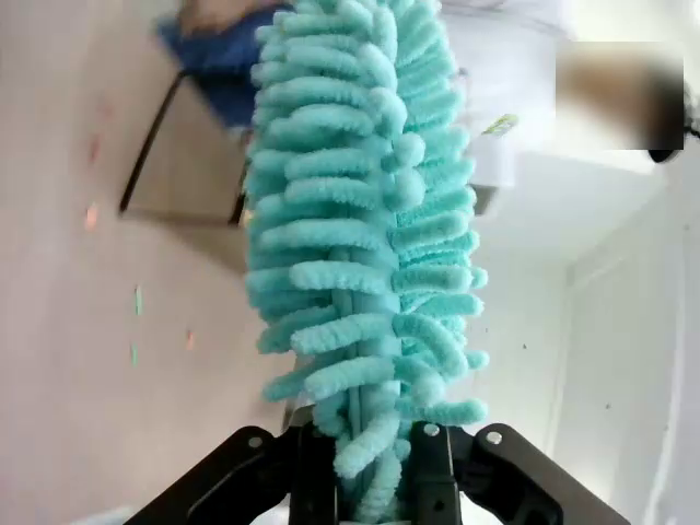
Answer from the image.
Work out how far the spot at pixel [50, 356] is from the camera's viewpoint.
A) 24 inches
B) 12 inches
B)
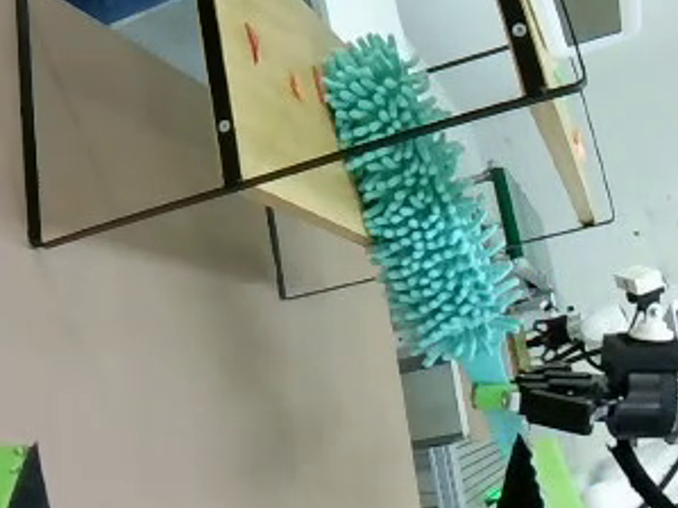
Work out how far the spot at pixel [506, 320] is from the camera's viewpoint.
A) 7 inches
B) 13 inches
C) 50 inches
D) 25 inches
D)
